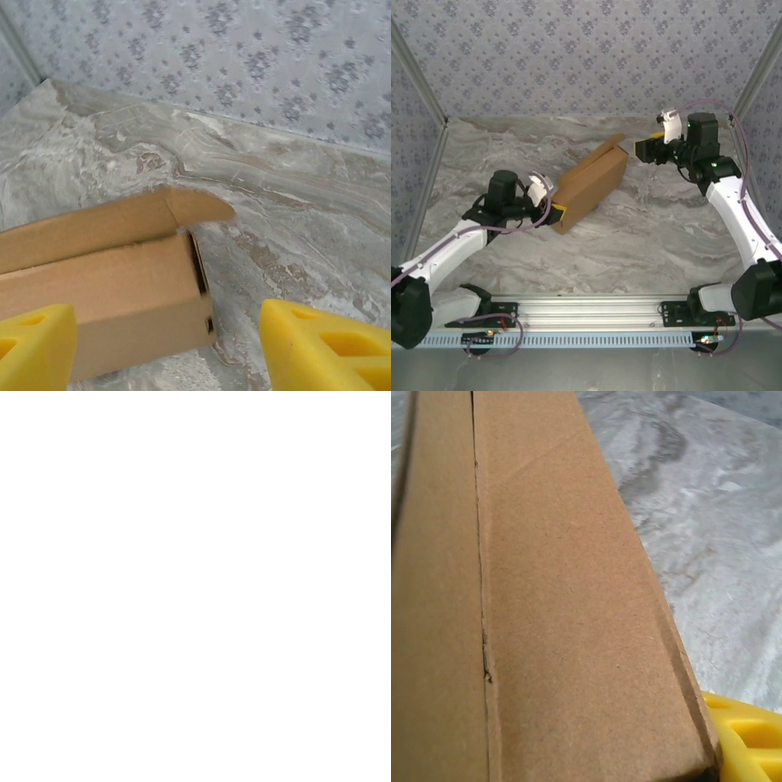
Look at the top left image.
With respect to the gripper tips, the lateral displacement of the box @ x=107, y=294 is 39 mm to the left.
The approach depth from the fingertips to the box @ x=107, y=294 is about 98 mm.
